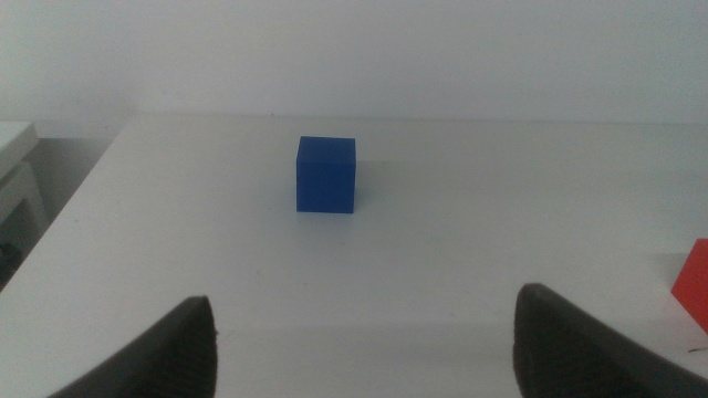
how far is it pixel 27,351 to pixel 9,67
Answer in metres. Digits only.
Answer: 0.412
how far is it pixel 677,345 to pixel 578,124
Answer in metres. Digits only.
Answer: 0.392
how far is it pixel 243,278 to pixel 117,294
Answer in metres. Digits only.
Answer: 0.084
Taking 0.8 metres as the threshold, is pixel 117,294 beyond it from the camera?
Answer: No
I'd like the distance from the camera to pixel 578,124. Answer in metres. Digits only.
Answer: 0.656
